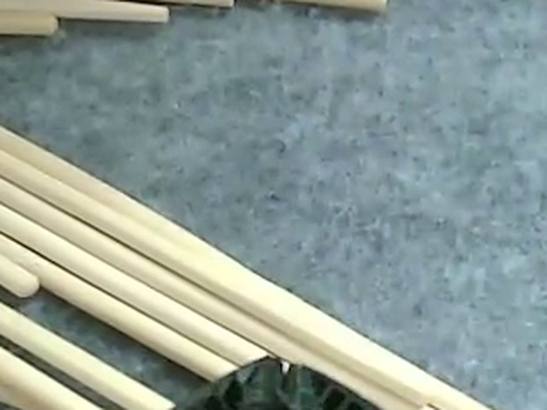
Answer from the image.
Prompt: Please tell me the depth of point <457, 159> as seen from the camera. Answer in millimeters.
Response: 186

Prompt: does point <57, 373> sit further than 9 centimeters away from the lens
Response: yes

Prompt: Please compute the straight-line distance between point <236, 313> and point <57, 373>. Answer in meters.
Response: 0.039

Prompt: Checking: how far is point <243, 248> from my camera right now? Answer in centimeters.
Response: 17.9

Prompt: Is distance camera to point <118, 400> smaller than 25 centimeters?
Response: yes

